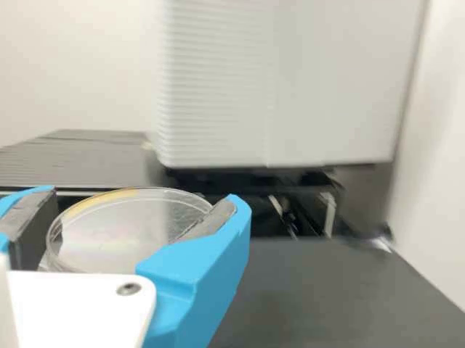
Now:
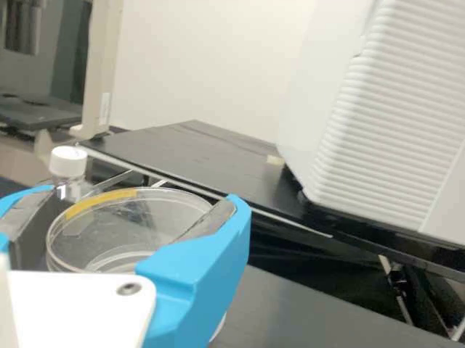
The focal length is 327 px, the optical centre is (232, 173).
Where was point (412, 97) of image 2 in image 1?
[217, 49]
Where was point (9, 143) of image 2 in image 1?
out of view
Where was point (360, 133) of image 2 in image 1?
[185, 93]
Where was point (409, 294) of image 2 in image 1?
[298, 226]
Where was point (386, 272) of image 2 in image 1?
[280, 215]
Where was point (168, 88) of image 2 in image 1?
[26, 104]
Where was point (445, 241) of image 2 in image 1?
[288, 167]
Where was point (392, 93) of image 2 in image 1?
[199, 50]
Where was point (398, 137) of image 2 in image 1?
[218, 88]
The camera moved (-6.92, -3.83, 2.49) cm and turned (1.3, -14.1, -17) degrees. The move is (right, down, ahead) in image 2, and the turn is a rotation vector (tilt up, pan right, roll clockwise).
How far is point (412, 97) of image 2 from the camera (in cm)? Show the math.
Same point in image 1: (217, 49)
Lens distortion: small
Without the rotation = (217, 49) rotated by (-1.3, 14.1, 17) degrees = (334, 67)
Shift in x = 334 - 412 = -78 px
Pixels from centre = 334 - 232 = 102 px
Depth = (focal length * move right - pixels from centre * move ahead) / shift = (327 * (-6.92) - 102 * 2.49) / (-78) = (-2262.84 - 253.98) / (-78) = -2516.82 / (-78) = 32.3 cm
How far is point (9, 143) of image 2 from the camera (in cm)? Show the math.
Same point in image 1: out of view, so can't triangulate
Depth ≈ 50.5 cm
